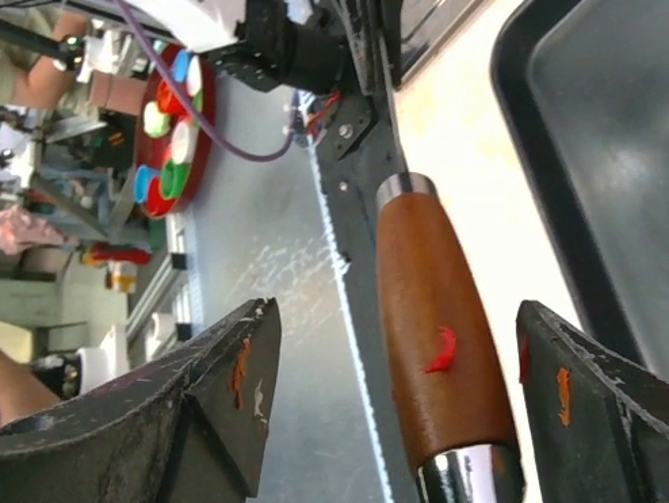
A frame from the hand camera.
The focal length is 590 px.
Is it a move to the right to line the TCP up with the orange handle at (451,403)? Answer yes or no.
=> yes
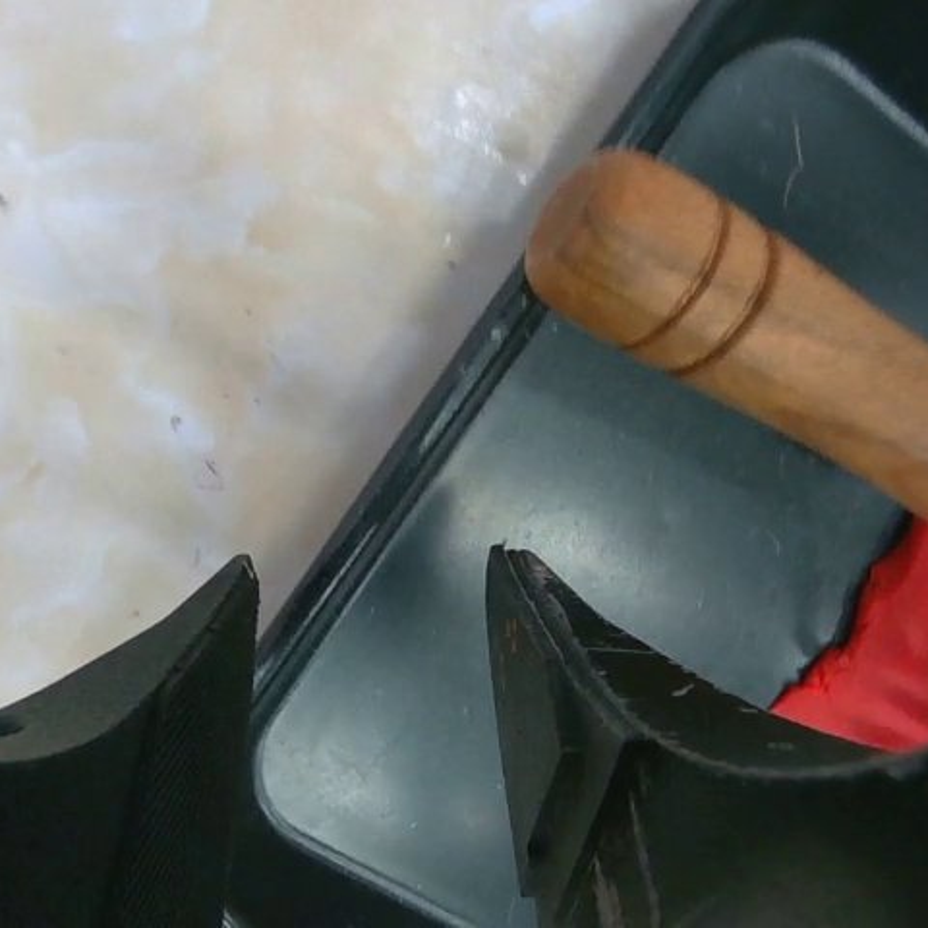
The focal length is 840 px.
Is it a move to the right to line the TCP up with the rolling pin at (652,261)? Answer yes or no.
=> yes
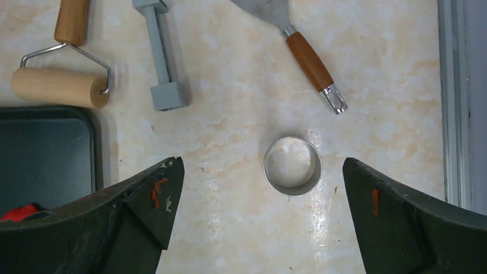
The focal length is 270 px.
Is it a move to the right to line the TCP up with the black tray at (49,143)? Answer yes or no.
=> no
